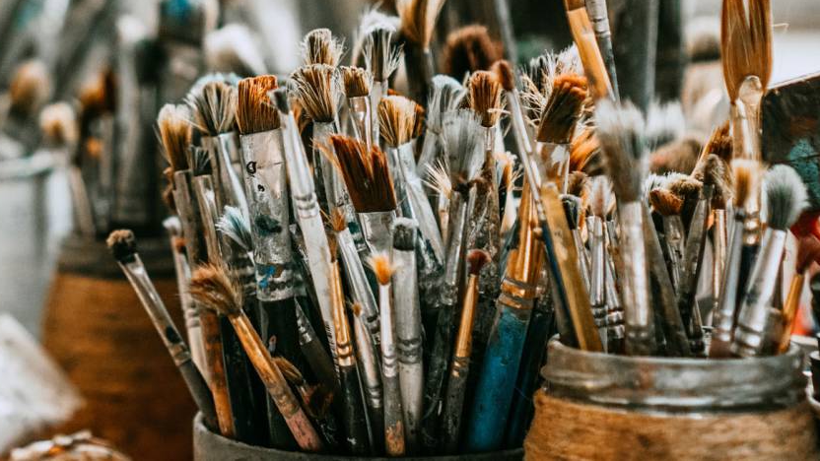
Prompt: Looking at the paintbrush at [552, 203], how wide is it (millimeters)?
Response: around 8 millimeters

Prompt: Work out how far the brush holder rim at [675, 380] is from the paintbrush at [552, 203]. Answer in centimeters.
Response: around 6.3 centimeters

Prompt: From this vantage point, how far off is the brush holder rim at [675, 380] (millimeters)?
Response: around 496 millimeters

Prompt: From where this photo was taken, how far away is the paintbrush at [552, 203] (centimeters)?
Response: around 51.7 centimeters

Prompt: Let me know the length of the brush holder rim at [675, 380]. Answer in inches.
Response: around 3.0 inches

